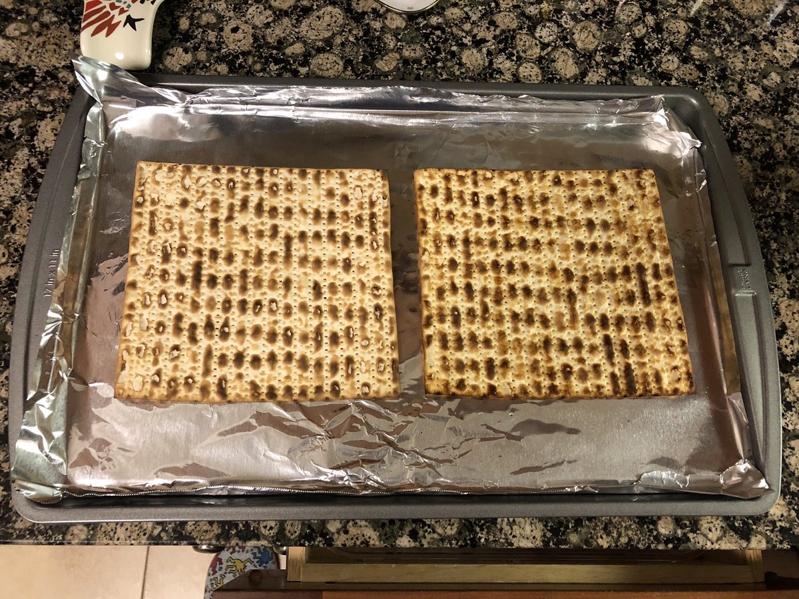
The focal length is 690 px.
Input: check: width of the toasted matzah cracker at <257, 287> < 8.5 centimetres? Format: JSON
Output: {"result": false}
Input: I'm curious how long the baking pan at <429, 506> is. Answer in cm. Round it. Format: JSON
Output: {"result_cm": 47}
Input: How long is the crinkled foil at <383, 427> in reality? Answer in cm. Round it. Format: JSON
Output: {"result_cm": 43}
Input: Looking at this photo, what's the depth of the toasted matzah cracker at <257, 287>? Answer in cm. Round it. Format: JSON
Output: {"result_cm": 45}
